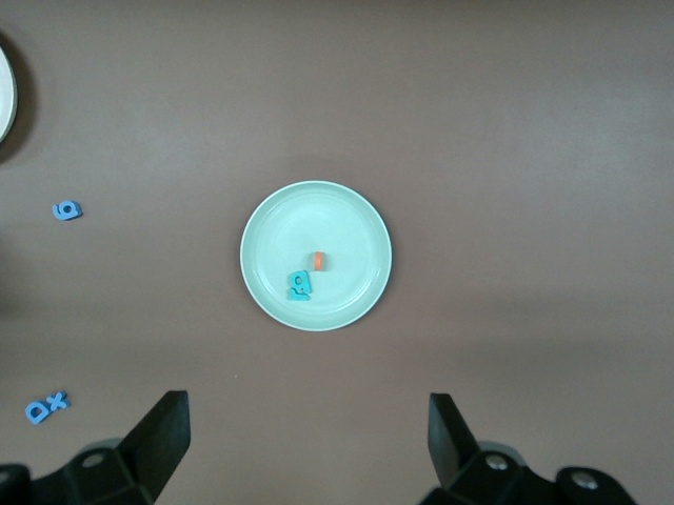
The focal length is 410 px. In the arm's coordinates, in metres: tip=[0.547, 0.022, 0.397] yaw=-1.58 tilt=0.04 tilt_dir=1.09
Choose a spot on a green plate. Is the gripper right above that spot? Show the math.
Green plate: pixel (310, 216)
Going straight down, the gripper lands at: (338, 269)
Offset right in the picture ≈ -0.038 m
Offset up in the picture ≈ 0.073 m
Picture right, in the arm's axes = (cos(yaw), sin(yaw)) = (cos(-1.58), sin(-1.58)) = (-0.009, -1.000)
Picture up, in the arm's axes = (-sin(yaw), cos(yaw)) = (1.000, -0.009)
Move = offset right × picture right + offset up × picture up = -0.038 × (-0.009, -1.000) + 0.073 × (1.000, -0.009) = (0.073, 0.037) m
Target = tip + move = (0.547, 0.022) + (0.073, 0.037) = (0.620, 0.059) m
Length of the move = √(0.073² + 0.037²) = 0.082 m
Lined up (within 0.02 m)? 0.082 ≥ 0.02, so no
